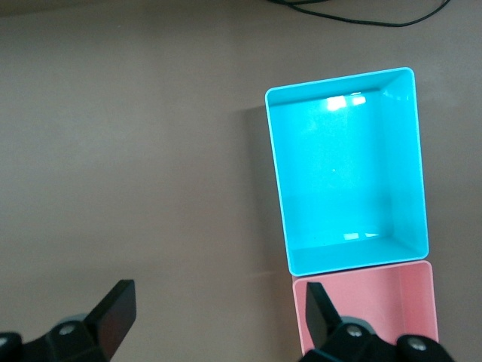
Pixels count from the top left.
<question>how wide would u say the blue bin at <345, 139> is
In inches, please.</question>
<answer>9.9 in</answer>
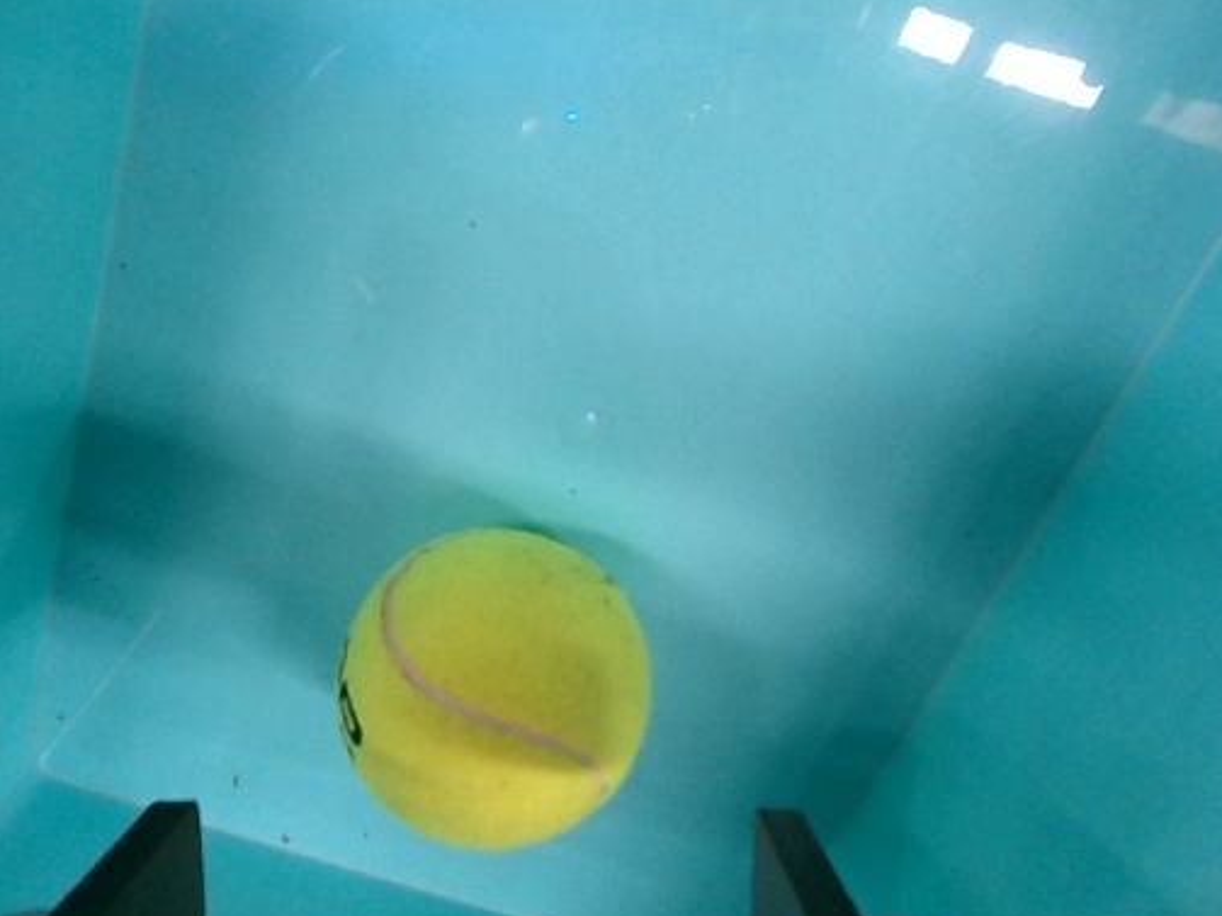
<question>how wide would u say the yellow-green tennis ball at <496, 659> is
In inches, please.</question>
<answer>2.4 in</answer>
